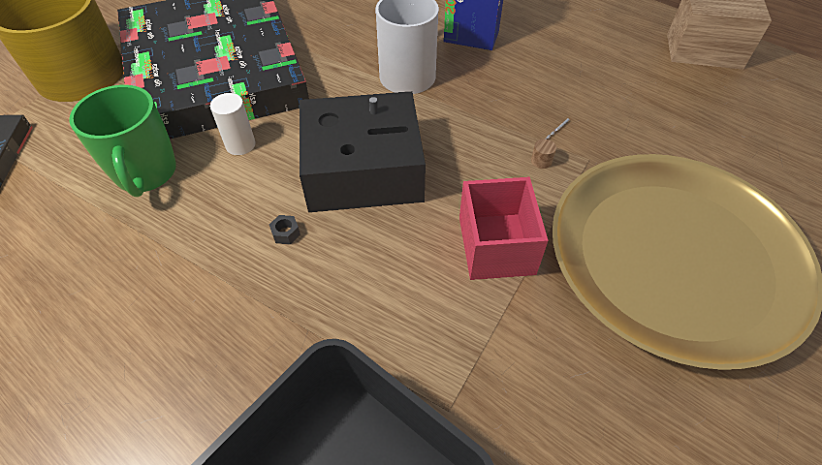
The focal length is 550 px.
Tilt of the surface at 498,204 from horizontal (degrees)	90°
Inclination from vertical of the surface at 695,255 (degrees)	90°
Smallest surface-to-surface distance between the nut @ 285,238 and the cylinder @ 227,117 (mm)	112mm
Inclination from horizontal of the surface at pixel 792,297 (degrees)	25°
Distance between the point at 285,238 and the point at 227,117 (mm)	148mm
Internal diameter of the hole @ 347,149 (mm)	15mm
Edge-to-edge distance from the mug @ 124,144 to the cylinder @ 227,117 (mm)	50mm
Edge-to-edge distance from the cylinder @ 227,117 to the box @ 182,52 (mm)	20mm
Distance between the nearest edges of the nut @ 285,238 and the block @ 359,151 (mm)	18mm
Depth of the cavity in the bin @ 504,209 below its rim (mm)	52mm
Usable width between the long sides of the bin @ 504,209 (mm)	55mm
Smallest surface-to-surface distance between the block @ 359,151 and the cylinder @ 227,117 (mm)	59mm
